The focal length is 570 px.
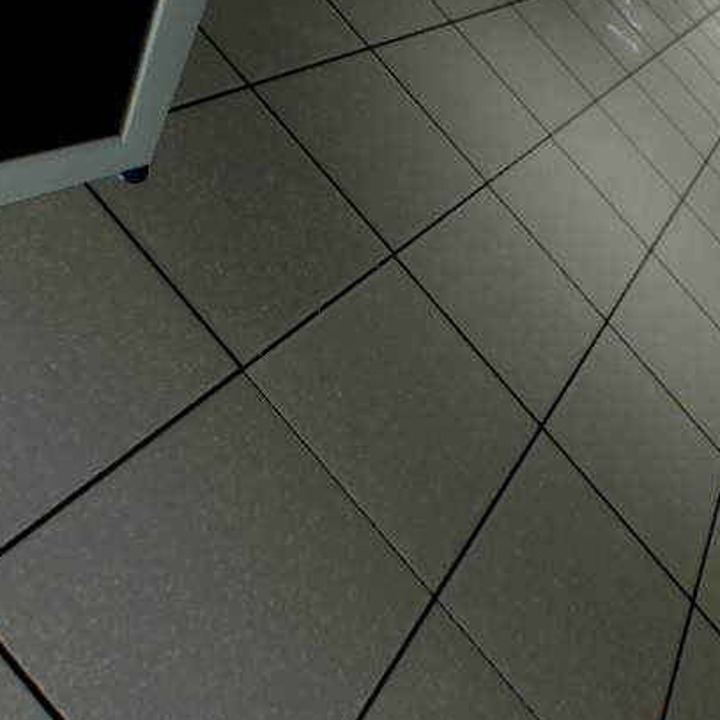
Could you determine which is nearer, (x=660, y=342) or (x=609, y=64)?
(x=660, y=342)

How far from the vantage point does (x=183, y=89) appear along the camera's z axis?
1143 mm

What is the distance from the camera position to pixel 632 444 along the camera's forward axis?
1455 millimetres

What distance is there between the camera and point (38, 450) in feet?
2.36

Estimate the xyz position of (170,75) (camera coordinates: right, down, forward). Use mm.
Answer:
(-290, -431, 832)

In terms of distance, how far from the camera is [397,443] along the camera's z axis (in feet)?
3.48

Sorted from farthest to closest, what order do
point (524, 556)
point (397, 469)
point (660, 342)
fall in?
1. point (660, 342)
2. point (524, 556)
3. point (397, 469)

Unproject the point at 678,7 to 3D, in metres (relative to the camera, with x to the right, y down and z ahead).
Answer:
(1.87, -2.09, 3.61)

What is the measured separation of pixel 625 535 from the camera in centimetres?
130

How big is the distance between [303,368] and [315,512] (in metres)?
0.25

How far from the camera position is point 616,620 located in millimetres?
1174

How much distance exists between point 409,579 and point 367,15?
1545 millimetres

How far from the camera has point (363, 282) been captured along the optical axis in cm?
119

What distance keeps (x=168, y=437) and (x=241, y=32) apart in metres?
1.02

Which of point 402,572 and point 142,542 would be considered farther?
point 402,572

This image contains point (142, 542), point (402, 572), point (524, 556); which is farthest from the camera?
point (524, 556)

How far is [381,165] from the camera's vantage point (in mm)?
1394

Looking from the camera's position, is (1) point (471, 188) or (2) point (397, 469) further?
(1) point (471, 188)

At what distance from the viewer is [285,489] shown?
90cm

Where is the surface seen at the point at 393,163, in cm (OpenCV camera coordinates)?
(8, -49, 142)

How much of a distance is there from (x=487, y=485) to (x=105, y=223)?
0.85 meters

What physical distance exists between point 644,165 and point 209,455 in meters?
2.11

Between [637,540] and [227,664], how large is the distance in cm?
96
